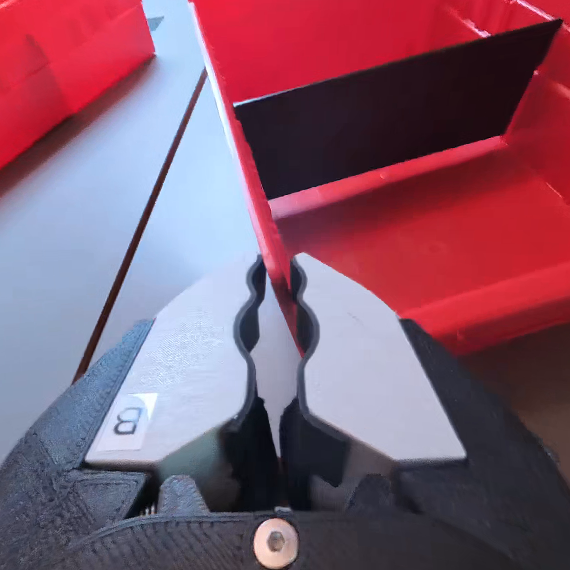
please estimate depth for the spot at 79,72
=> 37.7 centimetres
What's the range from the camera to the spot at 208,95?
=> 38.3 centimetres
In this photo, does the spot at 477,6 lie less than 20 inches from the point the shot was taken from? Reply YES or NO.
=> YES
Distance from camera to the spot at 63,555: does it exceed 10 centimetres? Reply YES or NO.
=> NO
